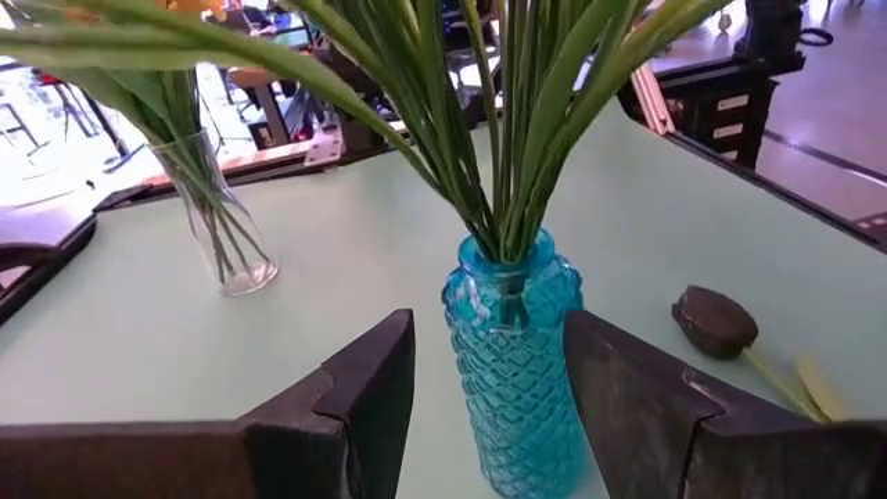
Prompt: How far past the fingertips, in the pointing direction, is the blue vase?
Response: The blue vase: 2.8 cm.

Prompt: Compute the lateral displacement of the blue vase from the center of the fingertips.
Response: Best guess: 0.9 cm right.

